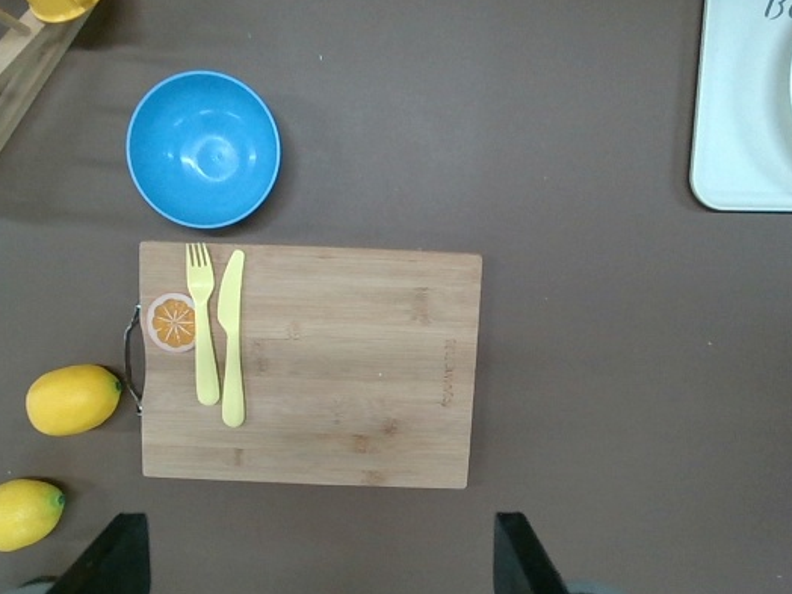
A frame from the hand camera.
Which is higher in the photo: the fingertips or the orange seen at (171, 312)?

the orange seen at (171, 312)

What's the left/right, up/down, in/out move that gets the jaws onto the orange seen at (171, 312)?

left: 17.2 centimeters / up: 2.0 centimeters / forward: 40.2 centimeters

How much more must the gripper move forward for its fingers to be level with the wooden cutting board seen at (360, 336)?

40.9 centimeters

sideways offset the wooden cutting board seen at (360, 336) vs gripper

right: 1.0 centimeters

